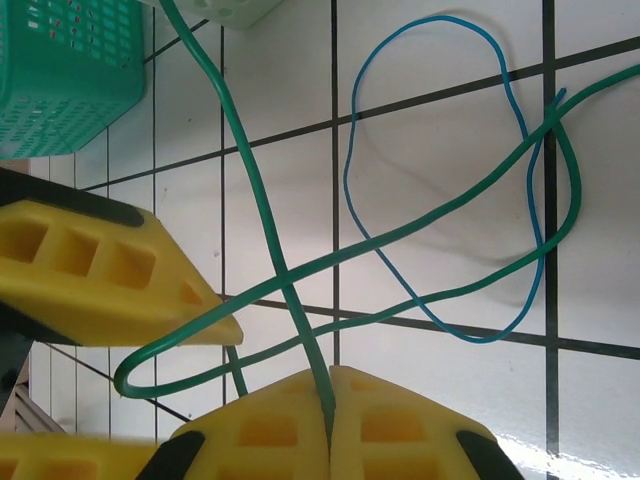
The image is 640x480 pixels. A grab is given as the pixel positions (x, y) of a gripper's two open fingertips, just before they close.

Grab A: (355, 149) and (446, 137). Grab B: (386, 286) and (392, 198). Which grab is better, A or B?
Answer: B

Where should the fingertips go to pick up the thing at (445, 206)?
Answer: [[374, 191], [441, 278]]

